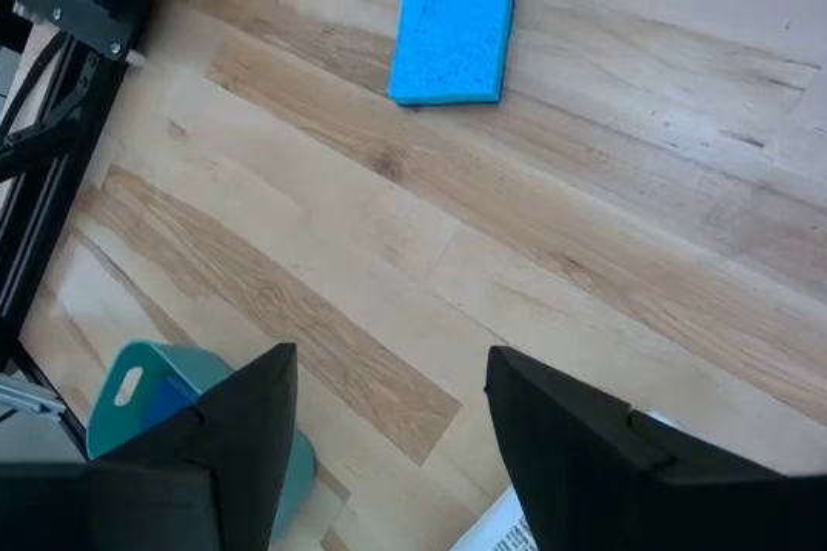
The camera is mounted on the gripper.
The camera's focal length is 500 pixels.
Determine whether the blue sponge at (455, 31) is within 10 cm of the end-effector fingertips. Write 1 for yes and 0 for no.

0

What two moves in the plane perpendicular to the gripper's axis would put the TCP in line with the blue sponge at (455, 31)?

right by 5.0 cm and up by 8.9 cm

